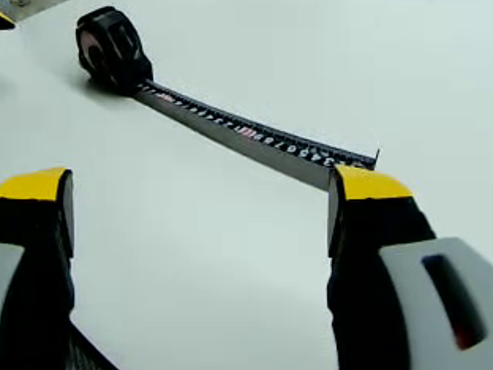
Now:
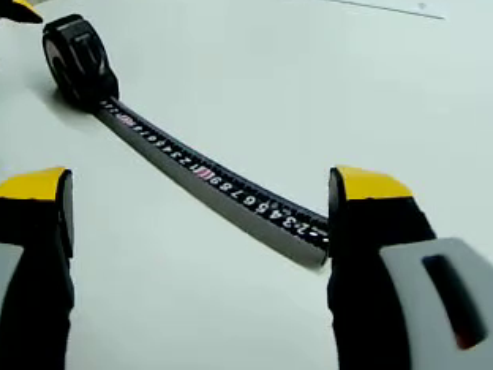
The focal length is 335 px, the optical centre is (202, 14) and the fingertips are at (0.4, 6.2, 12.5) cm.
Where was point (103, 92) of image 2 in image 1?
[139, 76]
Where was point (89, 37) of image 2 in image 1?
[124, 24]
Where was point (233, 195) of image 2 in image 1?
[277, 157]
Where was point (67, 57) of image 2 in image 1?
[105, 45]
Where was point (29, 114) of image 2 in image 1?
[65, 102]
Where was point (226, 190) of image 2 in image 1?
[271, 147]
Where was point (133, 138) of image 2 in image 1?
[176, 112]
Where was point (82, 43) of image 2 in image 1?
[119, 30]
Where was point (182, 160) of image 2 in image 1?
[226, 126]
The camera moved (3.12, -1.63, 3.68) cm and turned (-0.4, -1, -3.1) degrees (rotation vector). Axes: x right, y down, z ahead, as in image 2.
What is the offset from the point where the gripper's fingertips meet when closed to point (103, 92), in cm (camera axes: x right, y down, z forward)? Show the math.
In image 1: (139, 76)
Lens distortion: too large to triangulate
Depth by eye ≈ 30.1 cm
Right of the camera ≈ -9.4 cm
Down from the camera ≈ 7.3 cm
Offset = (right, down, depth) − fingertips = (-9.4, 7.3, 30.1) − (0.4, 6.2, 12.5) = (-9.8, 1.1, 17.6) cm
Would the fingertips close on that exact spot? no
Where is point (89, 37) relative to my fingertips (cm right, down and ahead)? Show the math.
In image 1: (124, 24)
Lens distortion: too large to triangulate
Depth by eye ≈ 30.2 cm
Right of the camera ≈ -10.7 cm
Down from the camera ≈ 2.1 cm
Offset = (right, down, depth) − fingertips = (-10.7, 2.1, 30.2) − (0.4, 6.2, 12.5) = (-11.1, -4.1, 17.7) cm
Would the fingertips close on that exact spot? no
